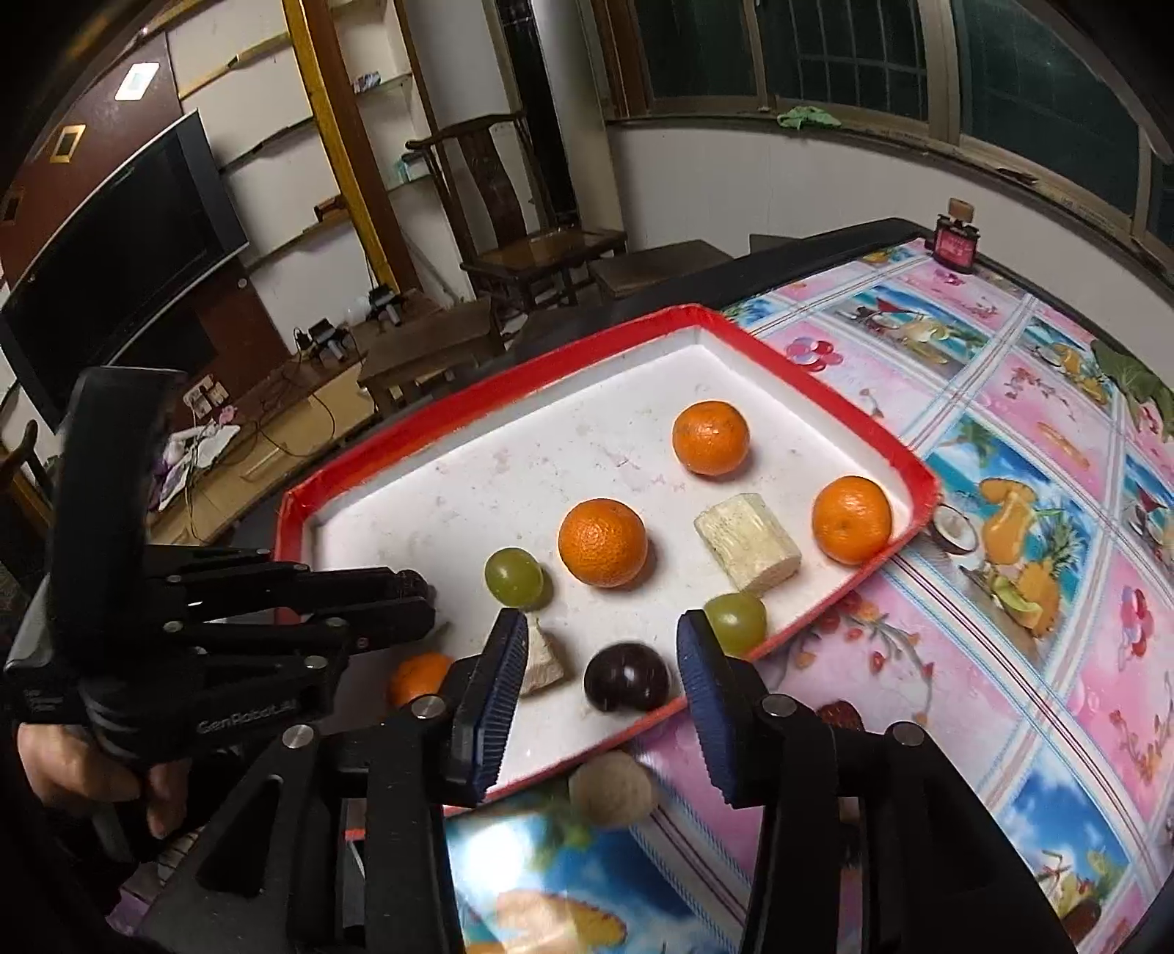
Does the width of the dark plum fall short of 7 cm? -> Yes.
Express, in the camera's frame, the shift needed to bring the dark plum at pixel (628, 679) to the location of the round tan fruit at pixel (611, 793): left/right, up/down, forward/back. -> Left: 0.6 cm, down: 2.9 cm, back: 2.6 cm.
